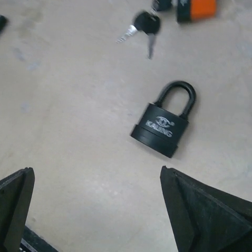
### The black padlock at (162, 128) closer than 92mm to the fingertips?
nope

